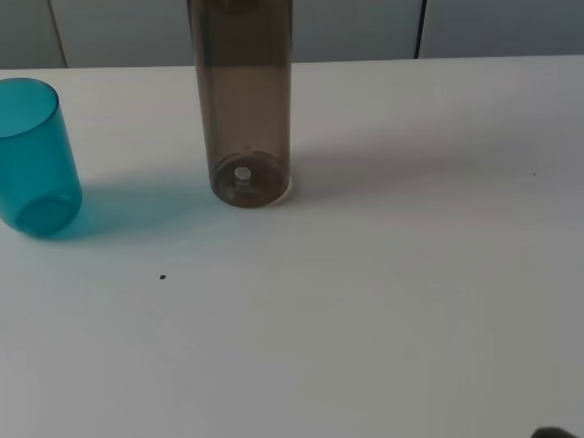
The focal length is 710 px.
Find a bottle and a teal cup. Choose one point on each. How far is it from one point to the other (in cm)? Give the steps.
Bottle: at (244, 94), depth ≈ 46.1 cm
Teal cup: at (21, 156), depth ≈ 46.4 cm
Offset in the image plane ≈ 15.1 cm
Depth offset = 46.4 - 46.1 = 0.3 cm
Straight-line distance = sqrt(offset in the image plane^2 + depth offset^2) = sqrt(15.1^2 + 0.3^2) = 15.1 cm
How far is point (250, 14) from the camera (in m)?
0.41
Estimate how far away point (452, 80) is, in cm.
62.9
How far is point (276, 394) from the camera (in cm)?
42.0
